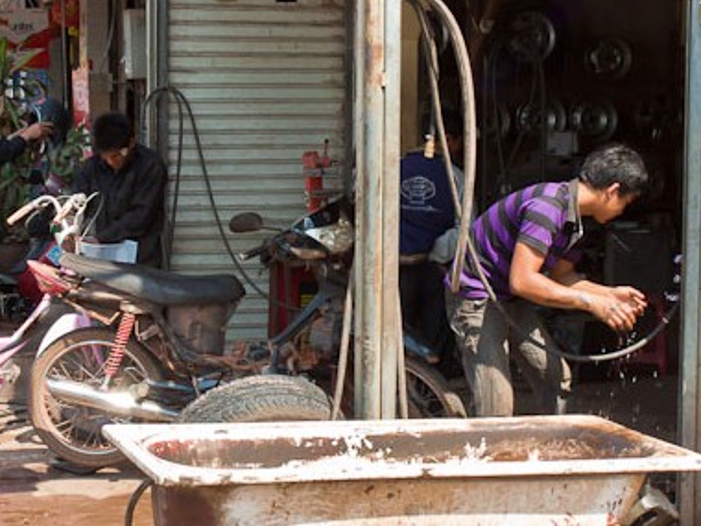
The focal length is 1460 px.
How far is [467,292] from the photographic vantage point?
649 cm

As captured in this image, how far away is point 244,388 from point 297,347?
4.92ft

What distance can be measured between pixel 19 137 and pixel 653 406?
496 centimetres

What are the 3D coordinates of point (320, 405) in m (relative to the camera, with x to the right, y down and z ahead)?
(-0.13, 0.60, 6.17)

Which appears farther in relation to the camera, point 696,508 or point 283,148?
point 283,148

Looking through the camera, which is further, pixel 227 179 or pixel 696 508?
pixel 227 179

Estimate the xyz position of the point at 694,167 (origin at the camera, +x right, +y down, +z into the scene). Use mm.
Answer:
(1519, -425, 6491)

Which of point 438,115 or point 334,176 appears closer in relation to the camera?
point 438,115

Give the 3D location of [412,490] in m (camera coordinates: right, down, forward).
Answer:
(0.21, 0.78, 5.05)

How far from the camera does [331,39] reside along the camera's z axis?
392 inches

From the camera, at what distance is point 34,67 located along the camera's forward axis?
16.5 meters

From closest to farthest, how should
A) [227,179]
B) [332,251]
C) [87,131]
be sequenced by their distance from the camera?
[332,251] < [227,179] < [87,131]

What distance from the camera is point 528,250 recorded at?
611cm

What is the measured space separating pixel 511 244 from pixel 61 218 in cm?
294

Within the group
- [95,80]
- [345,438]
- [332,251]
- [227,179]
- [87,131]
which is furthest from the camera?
[95,80]

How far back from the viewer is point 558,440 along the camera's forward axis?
588cm

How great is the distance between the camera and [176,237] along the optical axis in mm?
9594

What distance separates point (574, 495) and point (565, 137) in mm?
5439

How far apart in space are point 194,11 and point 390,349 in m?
4.16

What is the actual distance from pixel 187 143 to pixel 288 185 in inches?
29.5

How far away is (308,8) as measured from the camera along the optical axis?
32.6 ft

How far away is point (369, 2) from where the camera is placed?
602cm

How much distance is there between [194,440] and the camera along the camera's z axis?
5557mm
